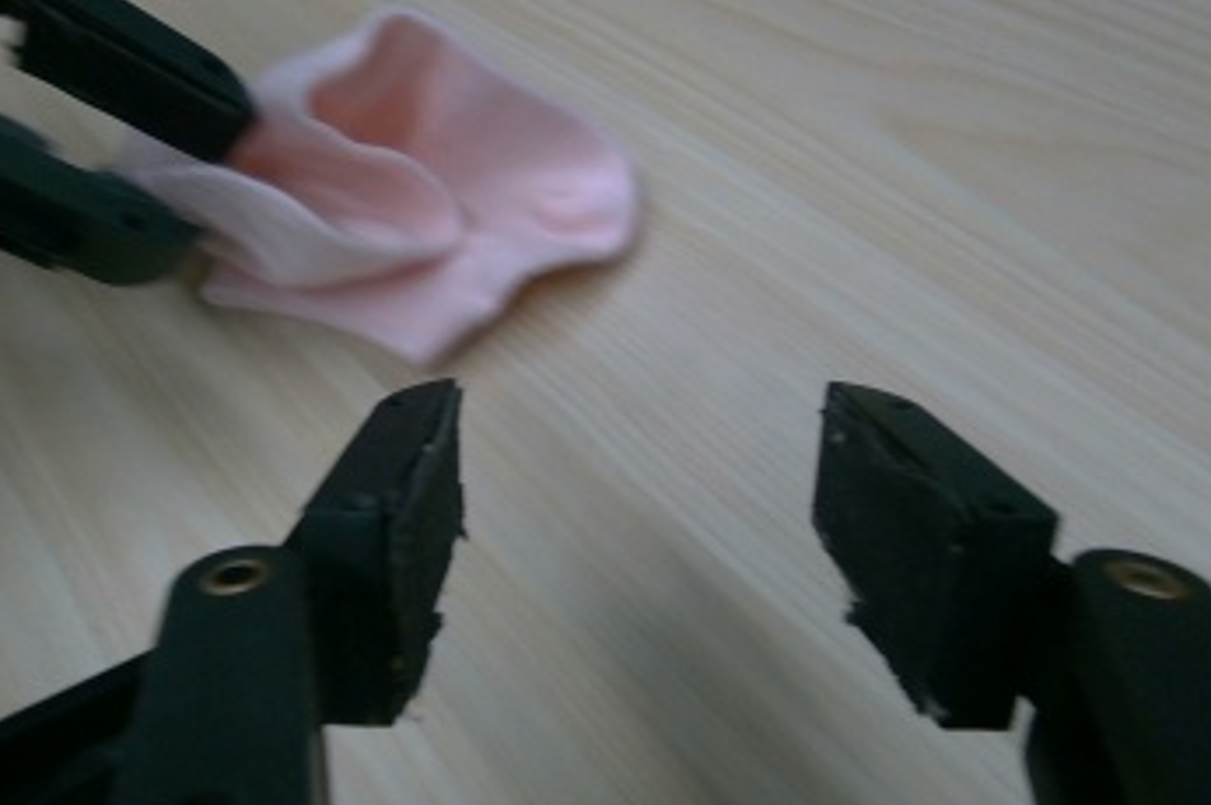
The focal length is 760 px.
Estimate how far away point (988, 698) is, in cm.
7.4
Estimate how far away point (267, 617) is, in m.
0.060
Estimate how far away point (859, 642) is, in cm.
12.8
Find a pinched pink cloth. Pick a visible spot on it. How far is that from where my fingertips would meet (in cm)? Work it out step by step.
Where the fingertips would meet: at (632, 435), depth ≈ 11.2 cm
Pinched pink cloth: at (418, 187), depth ≈ 18.2 cm
Ahead = object depth − fingertip depth = 18.2 − 11.2 = 7.0 cm
Right of the fingertips ≈ -4.6 cm
Down from the fingertips ≈ -5.5 cm
Straight-line distance = √(ahead² + right² + down²) = √(7.0² + (-4.6)² + (-5.5)²) = 10.0 cm
